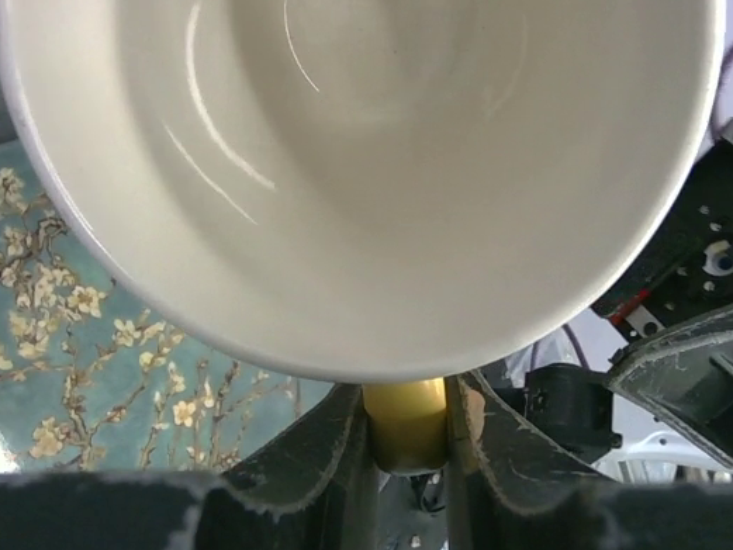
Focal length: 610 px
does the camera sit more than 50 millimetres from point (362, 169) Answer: yes
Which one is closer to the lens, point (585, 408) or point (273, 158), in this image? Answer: I'd say point (273, 158).
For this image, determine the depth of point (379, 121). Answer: 118 millimetres from the camera.
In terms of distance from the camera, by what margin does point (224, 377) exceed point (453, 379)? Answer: Point (224, 377) is farther by 270 millimetres.
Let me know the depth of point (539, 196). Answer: Somewhere near 100 millimetres.
